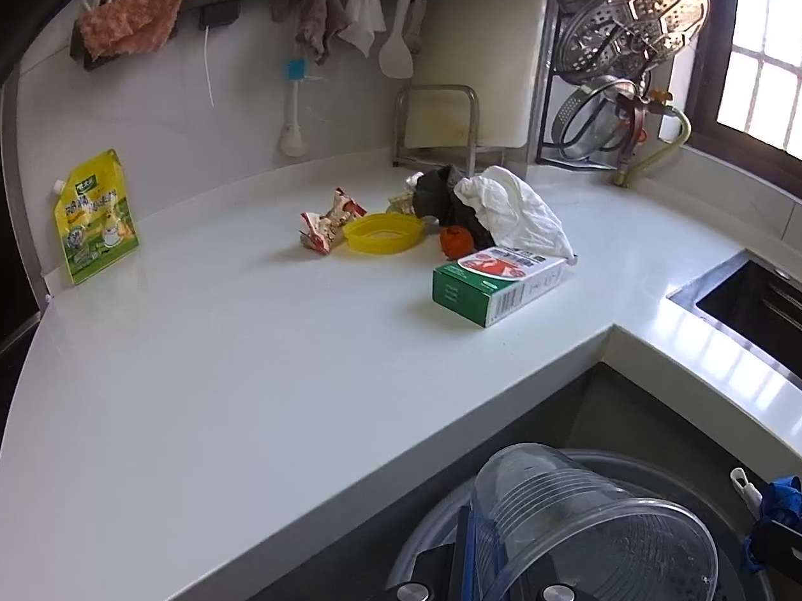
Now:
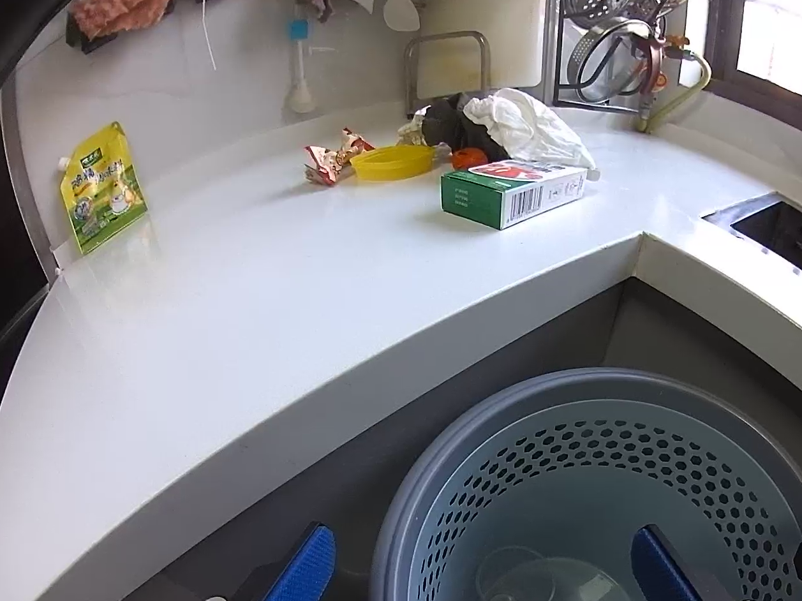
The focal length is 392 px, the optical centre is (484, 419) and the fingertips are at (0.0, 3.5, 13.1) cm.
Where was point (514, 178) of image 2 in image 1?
[499, 276]
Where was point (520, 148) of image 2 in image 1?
[505, 236]
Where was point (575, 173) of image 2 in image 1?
[555, 265]
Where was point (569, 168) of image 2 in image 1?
[549, 258]
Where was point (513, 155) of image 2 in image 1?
[499, 243]
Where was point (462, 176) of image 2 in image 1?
[452, 272]
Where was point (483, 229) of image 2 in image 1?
[470, 325]
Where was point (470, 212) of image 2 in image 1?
[458, 307]
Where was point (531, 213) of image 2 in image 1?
[513, 308]
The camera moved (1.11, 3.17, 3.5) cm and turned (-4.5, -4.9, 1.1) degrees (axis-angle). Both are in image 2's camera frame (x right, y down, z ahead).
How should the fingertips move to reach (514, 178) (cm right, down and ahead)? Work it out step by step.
In image 1: (499, 276)
Lens distortion: too large to triangulate
Depth ≈ 20.8 cm
Right of the camera ≈ 1.9 cm
Down from the camera ≈ -14.8 cm
From the fingertips = (right, down, depth) - fingertips = (1.9, -14.8, 20.8) - (0.0, 3.5, 13.1) = (1.9, -18.3, 7.7) cm
Between the fingers? no
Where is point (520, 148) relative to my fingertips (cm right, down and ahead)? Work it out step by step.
In image 1: (505, 236)
Lens distortion: too large to triangulate
Depth ≈ 24.2 cm
Right of the camera ≈ 2.8 cm
Down from the camera ≈ -20.3 cm
From the fingertips = (right, down, depth) - fingertips = (2.8, -20.3, 24.2) - (0.0, 3.5, 13.1) = (2.8, -23.8, 11.1) cm
Between the fingers? no
